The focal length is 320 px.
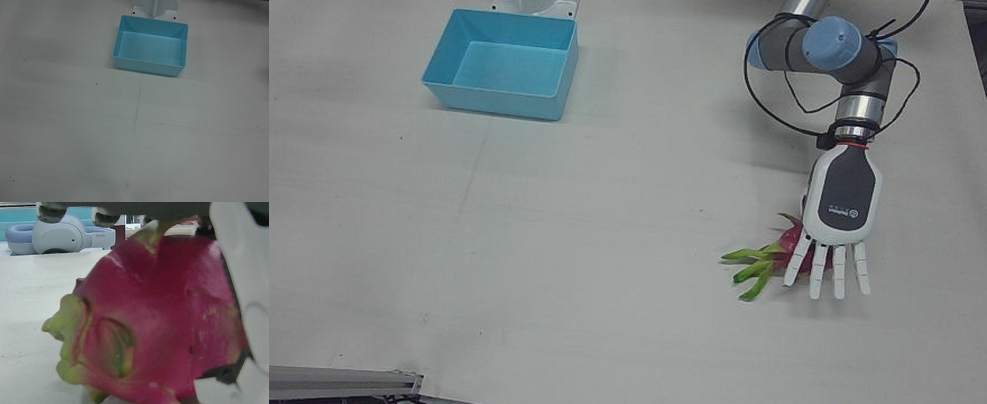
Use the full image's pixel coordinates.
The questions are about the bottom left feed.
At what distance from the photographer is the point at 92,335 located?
0.15 meters

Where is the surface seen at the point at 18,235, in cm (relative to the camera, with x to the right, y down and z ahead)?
(-21.0, -12.2, 56.8)

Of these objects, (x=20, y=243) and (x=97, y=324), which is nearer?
(x=97, y=324)

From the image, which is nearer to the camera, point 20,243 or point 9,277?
point 9,277

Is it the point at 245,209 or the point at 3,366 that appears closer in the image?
the point at 245,209

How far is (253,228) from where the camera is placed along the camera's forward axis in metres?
0.07

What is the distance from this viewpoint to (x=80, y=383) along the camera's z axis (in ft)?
0.54

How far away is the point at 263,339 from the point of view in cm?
7.8

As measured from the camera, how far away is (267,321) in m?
0.08

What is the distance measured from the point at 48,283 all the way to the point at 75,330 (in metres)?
0.27

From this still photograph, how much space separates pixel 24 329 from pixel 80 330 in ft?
0.53

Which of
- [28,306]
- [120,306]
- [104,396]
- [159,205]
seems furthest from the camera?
[28,306]

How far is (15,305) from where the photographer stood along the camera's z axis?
13.64 inches

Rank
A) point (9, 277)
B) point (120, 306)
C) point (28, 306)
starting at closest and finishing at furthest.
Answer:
point (120, 306)
point (28, 306)
point (9, 277)

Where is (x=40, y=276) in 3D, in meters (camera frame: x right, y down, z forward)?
(-0.128, -0.035, 0.430)

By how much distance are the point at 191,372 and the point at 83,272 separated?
0.32m

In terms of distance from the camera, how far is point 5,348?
26.8 centimetres

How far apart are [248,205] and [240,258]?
1.2 cm

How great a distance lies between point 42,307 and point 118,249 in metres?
0.20

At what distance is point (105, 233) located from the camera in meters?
0.58

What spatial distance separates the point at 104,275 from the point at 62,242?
0.40 m

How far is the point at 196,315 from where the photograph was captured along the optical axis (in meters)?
0.15

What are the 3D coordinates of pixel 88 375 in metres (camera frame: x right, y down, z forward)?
(-0.023, 0.036, 0.158)
